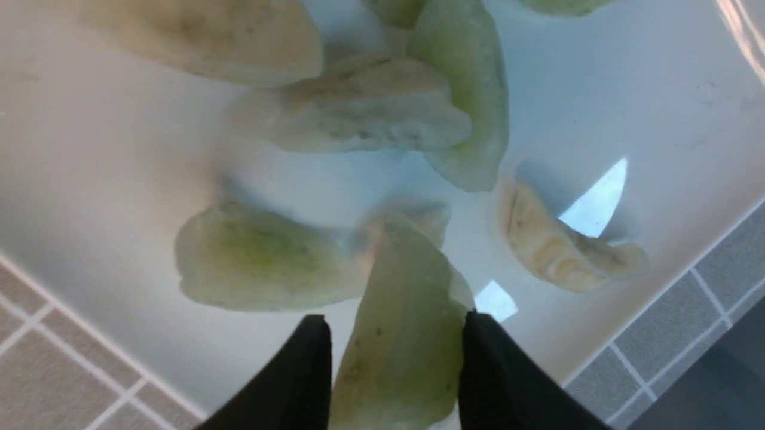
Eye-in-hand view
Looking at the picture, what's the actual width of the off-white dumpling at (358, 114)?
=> About 2.7 centimetres.
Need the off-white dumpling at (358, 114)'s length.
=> About 6.3 centimetres.
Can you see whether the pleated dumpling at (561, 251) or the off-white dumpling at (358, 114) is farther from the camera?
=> The pleated dumpling.
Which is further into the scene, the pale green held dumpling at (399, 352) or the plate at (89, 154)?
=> The plate.
